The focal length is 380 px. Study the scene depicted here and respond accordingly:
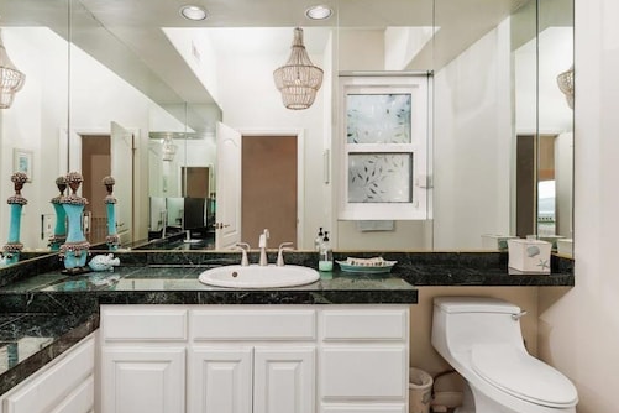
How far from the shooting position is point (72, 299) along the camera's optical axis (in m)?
1.60

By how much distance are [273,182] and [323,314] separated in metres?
0.94

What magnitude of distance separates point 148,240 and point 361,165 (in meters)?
1.40

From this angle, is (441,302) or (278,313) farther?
(441,302)

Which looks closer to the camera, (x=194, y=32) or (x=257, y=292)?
(x=257, y=292)

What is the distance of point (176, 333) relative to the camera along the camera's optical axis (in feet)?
5.40

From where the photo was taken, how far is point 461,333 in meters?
2.13

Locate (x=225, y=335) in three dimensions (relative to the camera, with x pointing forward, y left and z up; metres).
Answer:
(1.67, 0.38, -0.57)

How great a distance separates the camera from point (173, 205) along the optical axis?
2329mm

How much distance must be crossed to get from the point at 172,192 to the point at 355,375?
1.50 meters

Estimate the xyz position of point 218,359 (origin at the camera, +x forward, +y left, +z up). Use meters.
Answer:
(1.67, 0.41, -0.67)

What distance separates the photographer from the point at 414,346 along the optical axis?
2.47 metres

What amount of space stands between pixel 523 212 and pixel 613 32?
39.9 inches

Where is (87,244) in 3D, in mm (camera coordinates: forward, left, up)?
(2002, 1227, -207)

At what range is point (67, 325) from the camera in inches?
56.8

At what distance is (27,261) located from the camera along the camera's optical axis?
1.82m

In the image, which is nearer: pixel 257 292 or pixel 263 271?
pixel 257 292

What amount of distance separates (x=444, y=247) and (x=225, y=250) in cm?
133

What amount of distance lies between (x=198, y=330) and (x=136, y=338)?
0.90ft

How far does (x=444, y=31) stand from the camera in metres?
2.34

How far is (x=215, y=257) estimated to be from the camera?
7.38 ft
